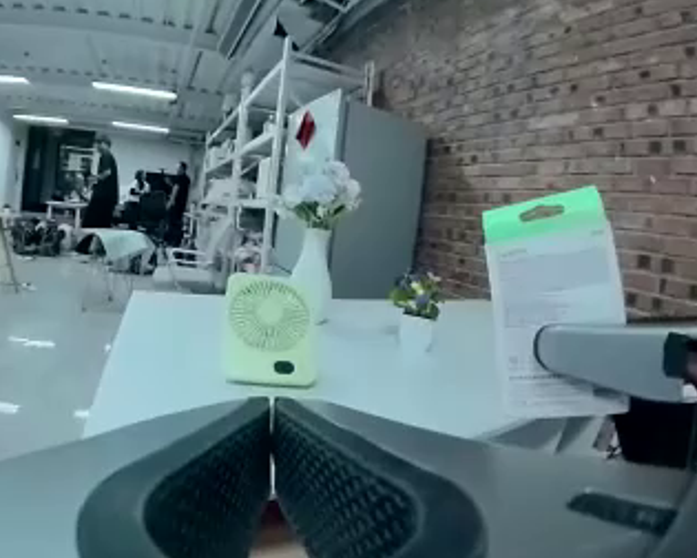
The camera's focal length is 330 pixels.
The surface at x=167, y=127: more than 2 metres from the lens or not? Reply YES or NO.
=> YES
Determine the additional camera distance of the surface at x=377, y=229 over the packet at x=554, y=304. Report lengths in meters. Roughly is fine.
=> 1.4 metres
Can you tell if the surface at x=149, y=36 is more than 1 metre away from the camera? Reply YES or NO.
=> YES
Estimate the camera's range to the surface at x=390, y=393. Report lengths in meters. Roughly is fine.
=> 0.5 metres
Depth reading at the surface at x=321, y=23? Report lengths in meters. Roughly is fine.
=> 2.1 metres
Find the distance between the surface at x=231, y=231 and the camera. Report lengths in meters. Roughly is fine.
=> 2.3 metres
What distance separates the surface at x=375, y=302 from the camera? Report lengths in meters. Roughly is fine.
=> 1.0 metres
